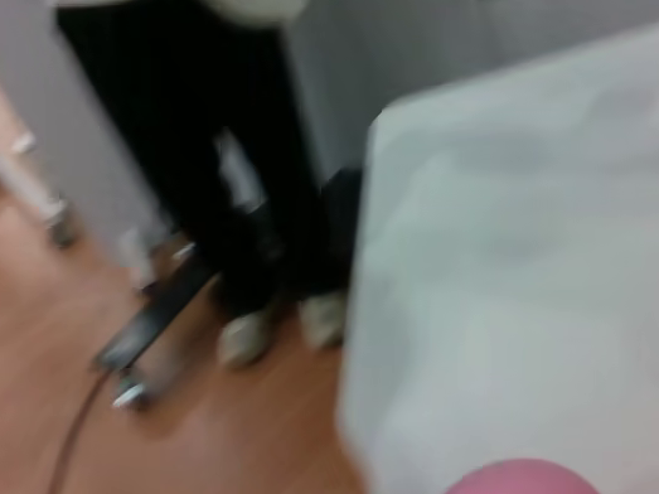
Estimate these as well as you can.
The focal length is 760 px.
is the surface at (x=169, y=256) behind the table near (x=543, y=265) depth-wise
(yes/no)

Yes.

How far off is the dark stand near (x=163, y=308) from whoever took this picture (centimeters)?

Roughly 169.1cm from the viewpoint.

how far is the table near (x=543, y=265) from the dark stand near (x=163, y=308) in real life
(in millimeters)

Close to 1277mm.

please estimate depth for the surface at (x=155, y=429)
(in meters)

I'd estimate 1.531m.

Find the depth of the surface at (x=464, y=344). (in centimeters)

Roughly 49.7cm.

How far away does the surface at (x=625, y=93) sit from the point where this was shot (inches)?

Maybe 25.7in.

